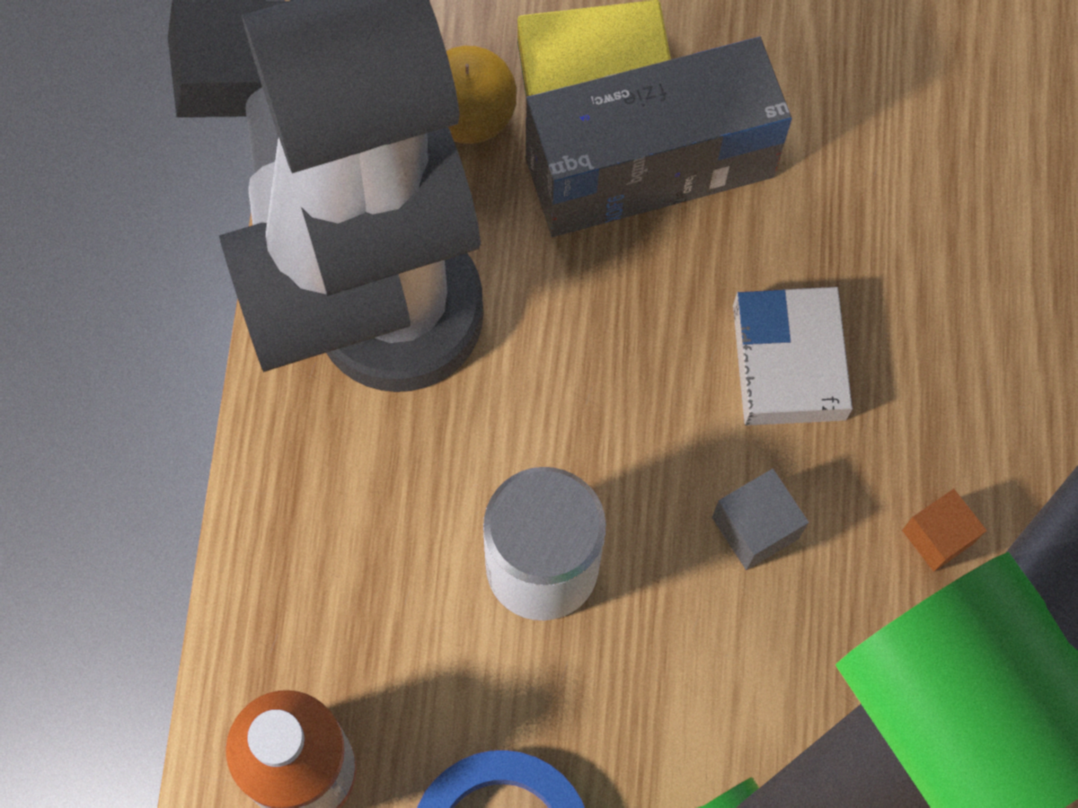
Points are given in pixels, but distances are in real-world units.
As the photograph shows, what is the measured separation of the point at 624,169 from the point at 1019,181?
0.982ft

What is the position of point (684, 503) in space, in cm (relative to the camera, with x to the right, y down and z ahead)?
(9.7, 6.6, 121.4)

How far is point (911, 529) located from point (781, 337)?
154mm

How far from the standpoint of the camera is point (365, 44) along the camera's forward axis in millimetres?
948

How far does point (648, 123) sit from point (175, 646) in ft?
3.177

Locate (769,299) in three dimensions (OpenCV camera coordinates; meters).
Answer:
(0.157, -0.071, 1.233)

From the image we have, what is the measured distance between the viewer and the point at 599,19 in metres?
1.294

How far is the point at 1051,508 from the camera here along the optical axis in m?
0.660

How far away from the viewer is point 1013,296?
126.5 cm

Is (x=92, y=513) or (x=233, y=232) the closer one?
(x=233, y=232)

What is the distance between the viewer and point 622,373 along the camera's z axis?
1.243 meters

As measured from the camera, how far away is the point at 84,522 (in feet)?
6.475

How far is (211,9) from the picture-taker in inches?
45.34

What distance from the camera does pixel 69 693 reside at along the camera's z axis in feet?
6.277

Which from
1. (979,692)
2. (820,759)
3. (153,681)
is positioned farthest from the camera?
(153,681)

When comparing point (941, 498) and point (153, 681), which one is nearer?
point (941, 498)

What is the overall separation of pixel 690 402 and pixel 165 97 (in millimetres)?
1115
